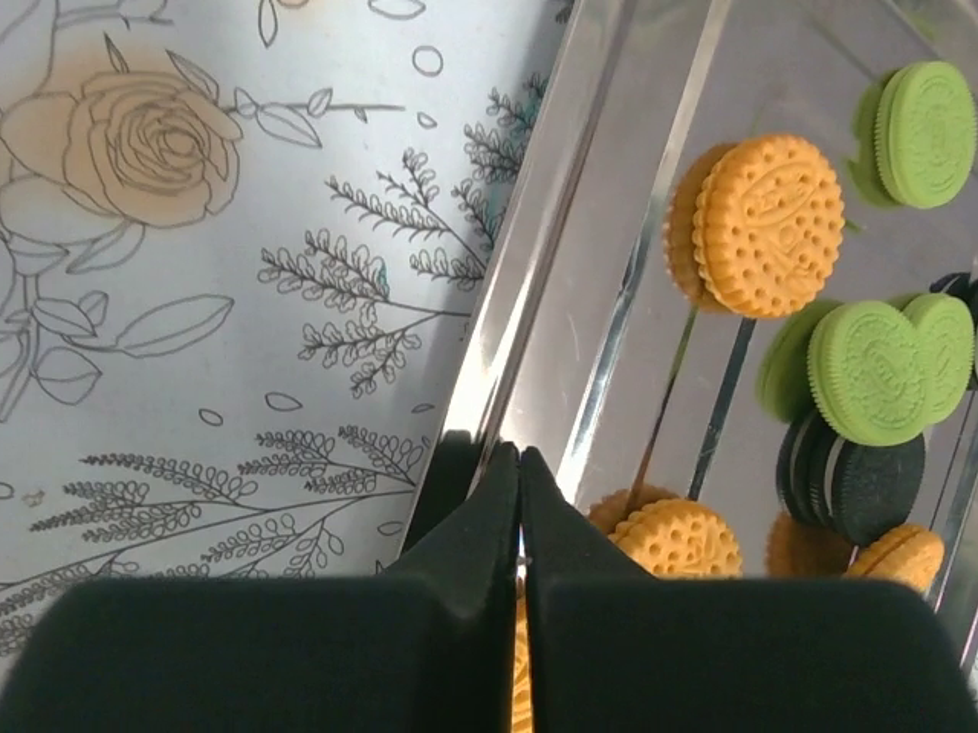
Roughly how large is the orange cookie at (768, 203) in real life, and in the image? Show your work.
True span ≈ 4.9 cm
Edge pixels: (768, 136), (768, 316)
Span in pixels = 316 - 136 = 180 px
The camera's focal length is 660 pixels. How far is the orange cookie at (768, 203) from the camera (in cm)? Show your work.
Depth = focal length × true span / span in pixels = 660 × 4.9 / 180 = 18.0 cm
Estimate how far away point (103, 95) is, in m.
0.110
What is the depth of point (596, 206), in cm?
16.5
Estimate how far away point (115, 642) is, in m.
0.031
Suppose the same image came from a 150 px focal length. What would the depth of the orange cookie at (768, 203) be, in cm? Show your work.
Depth = focal length × true span / span in pixels = 150 × 4.9 / 180 = 4.1 cm
